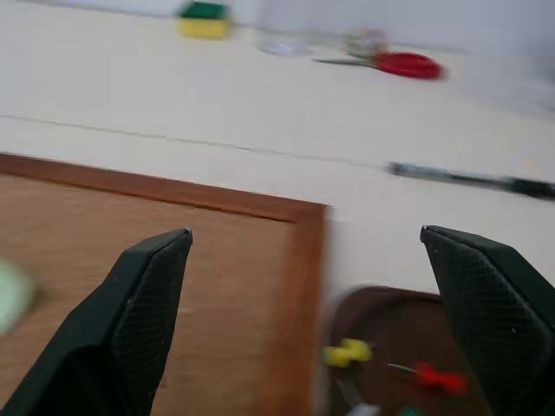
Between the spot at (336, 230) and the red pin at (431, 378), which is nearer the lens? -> red pin at (431, 378)
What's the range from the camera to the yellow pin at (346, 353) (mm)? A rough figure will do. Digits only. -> 129
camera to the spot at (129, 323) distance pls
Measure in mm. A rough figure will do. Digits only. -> 62
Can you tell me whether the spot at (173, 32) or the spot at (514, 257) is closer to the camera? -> spot at (514, 257)
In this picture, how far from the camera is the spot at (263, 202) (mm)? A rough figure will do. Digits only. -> 188
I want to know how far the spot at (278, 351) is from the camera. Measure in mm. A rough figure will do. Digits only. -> 124
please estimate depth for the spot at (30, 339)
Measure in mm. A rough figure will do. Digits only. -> 122
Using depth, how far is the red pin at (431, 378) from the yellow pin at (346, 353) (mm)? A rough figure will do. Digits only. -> 31
